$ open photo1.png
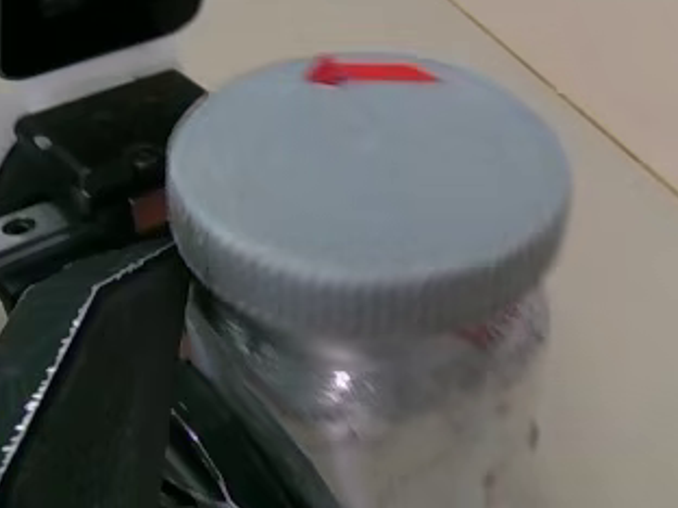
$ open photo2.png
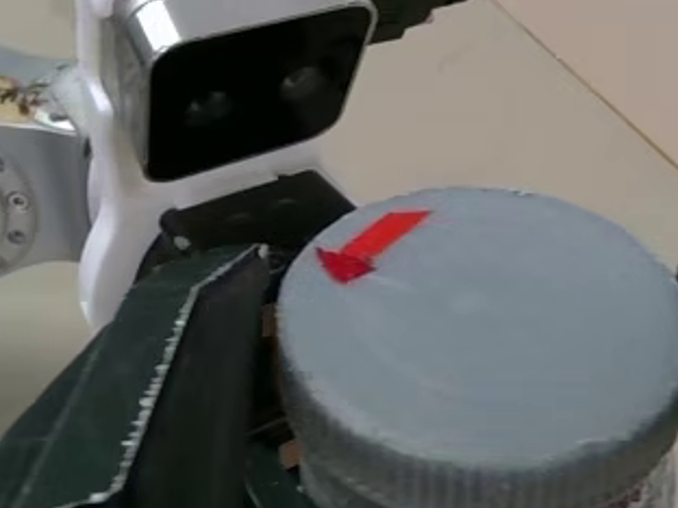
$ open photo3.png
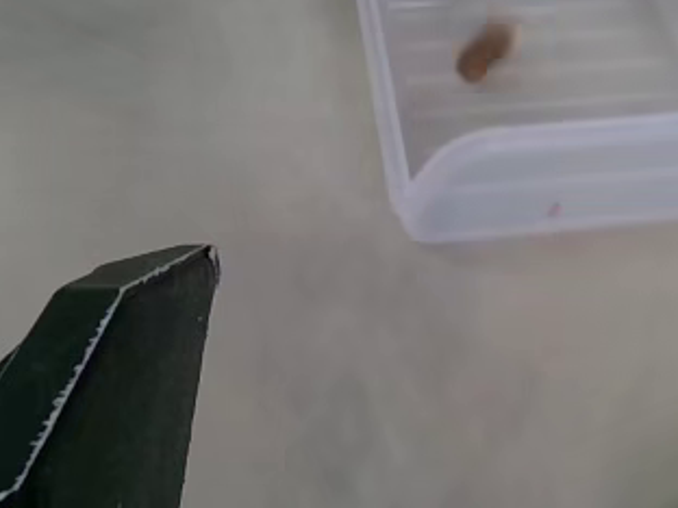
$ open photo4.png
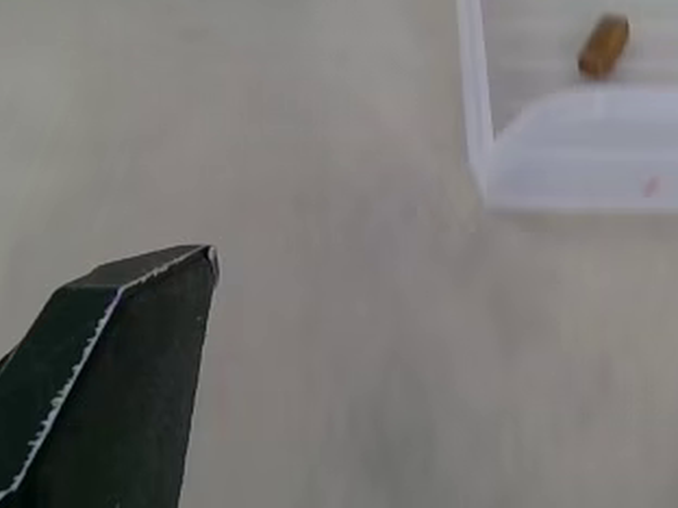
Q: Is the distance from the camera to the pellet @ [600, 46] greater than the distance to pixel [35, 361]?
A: Yes.
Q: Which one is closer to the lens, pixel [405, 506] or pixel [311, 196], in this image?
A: Pixel [405, 506].
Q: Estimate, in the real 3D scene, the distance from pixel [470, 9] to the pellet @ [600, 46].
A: 3.8 centimetres.
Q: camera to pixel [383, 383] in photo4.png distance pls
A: 19.0 centimetres.
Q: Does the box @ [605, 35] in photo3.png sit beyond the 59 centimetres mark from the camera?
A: No.
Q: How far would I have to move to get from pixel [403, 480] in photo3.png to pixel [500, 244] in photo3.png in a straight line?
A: 6.8 centimetres.
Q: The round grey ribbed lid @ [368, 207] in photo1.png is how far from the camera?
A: 9.5 centimetres.
